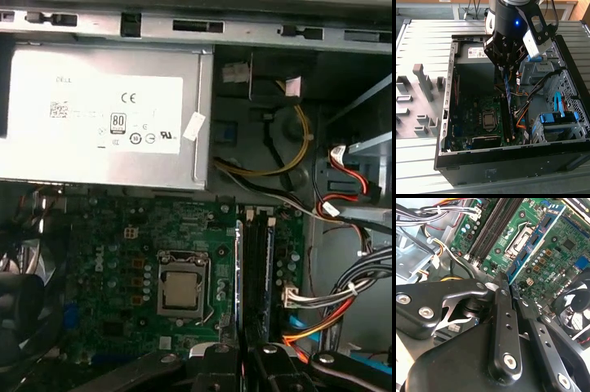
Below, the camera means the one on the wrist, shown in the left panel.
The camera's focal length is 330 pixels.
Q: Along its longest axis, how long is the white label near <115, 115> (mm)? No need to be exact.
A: 96 mm.
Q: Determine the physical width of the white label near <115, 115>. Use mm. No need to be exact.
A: 42 mm.
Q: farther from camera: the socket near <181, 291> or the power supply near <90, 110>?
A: The socket.
